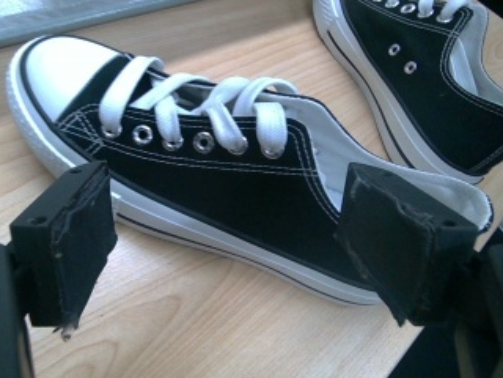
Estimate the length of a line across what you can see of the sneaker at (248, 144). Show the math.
Real size ≈ 9.3 cm
Opposite edges: (210, 251), (272, 80)
Size in the image = √((272 - 210)² + (251 - 80)²) = 182 px
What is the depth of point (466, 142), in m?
0.224
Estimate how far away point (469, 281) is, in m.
0.069
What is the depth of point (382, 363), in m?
0.187
